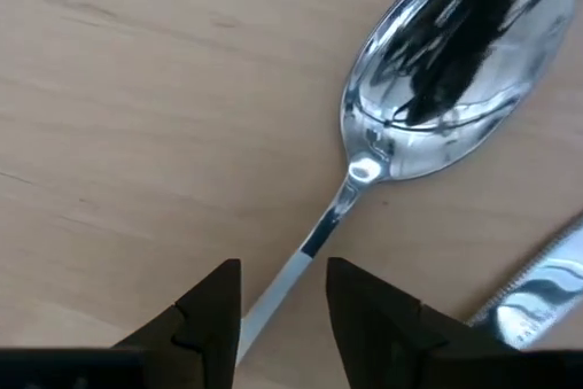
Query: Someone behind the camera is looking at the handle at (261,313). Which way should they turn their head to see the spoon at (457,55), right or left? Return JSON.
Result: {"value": "right"}
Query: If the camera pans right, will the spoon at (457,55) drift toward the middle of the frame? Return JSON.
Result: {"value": "yes"}
